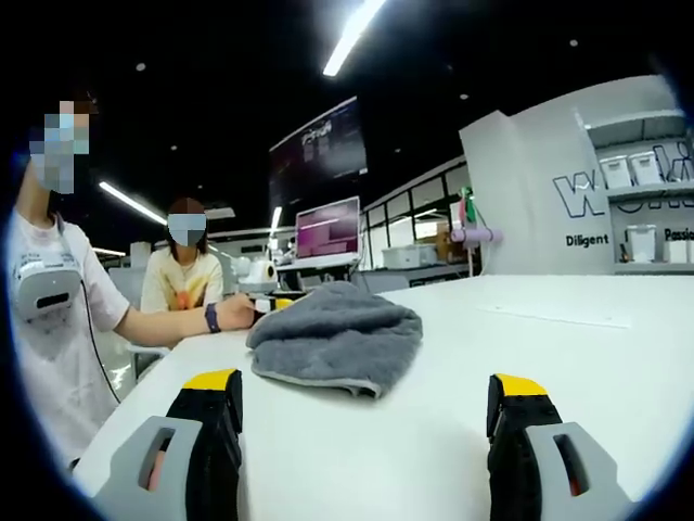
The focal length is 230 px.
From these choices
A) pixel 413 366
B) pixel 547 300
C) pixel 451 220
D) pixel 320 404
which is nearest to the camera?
pixel 320 404

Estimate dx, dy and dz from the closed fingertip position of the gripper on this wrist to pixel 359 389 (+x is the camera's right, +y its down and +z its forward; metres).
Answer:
(-0.012, 0.045, 0.052)

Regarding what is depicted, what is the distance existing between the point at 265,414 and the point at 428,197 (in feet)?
15.343

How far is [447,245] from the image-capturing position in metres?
2.829

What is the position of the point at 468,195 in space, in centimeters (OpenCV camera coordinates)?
(141.1, -99.7, 263.0)

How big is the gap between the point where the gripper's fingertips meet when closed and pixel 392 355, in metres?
0.099

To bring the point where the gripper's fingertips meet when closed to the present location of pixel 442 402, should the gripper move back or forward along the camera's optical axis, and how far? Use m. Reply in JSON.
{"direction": "forward", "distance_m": 0.027}

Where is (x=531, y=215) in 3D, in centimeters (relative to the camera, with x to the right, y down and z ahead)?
(193.3, -64.5, 200.1)

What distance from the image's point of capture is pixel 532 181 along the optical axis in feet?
6.256

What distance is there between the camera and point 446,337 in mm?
303

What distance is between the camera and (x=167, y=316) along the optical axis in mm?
378

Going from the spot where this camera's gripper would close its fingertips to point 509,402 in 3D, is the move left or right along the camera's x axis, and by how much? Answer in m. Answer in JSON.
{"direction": "right", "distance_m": 0.048}

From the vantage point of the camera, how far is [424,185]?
4.327 metres

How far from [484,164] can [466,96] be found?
910mm

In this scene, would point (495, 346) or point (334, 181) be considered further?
point (334, 181)

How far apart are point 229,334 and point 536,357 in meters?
0.516

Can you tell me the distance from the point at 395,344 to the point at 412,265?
7.595ft

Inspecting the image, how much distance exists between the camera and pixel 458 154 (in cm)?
343.0

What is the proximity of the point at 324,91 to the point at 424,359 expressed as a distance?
8.945ft

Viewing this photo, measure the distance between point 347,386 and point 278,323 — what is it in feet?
0.490

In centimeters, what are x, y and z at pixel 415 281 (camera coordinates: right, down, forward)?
(60.6, 9.8, 245.7)

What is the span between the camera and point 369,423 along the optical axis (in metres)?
0.141

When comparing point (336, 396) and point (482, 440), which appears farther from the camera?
point (336, 396)

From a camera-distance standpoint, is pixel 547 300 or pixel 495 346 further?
pixel 547 300

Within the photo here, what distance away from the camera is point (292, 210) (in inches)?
42.23

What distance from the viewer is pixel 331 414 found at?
157mm

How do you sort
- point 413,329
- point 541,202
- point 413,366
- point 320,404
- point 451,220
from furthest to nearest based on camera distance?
point 451,220, point 541,202, point 413,329, point 413,366, point 320,404
